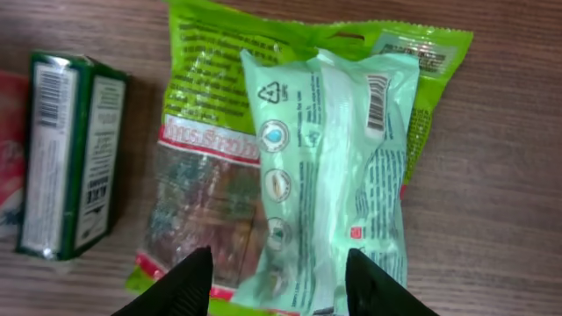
Let me know the length of the dark green box seen at (71, 158).
1) 0.092 metres
2) 0.056 metres
Answer: 1)
The larger green snack pouch seen at (206, 104) or the pale mint packet seen at (325, 175): which one is nearer the camera?
1) the larger green snack pouch
2) the pale mint packet
Answer: 2)
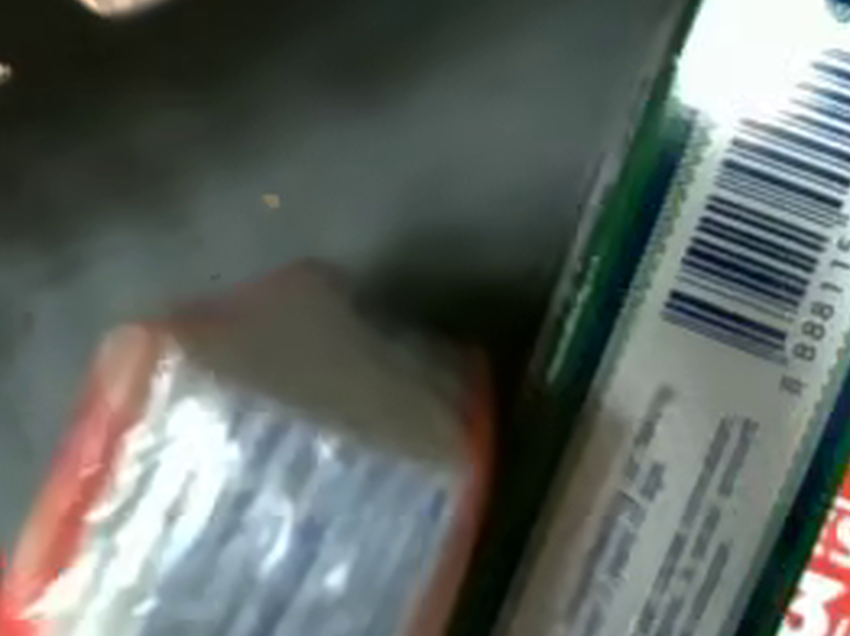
Let me know the length of the barcode seen at (783, 202).
1) 0.023 metres
2) 0.048 metres
3) 0.006 metres
4) 0.011 metres
Answer: 1)
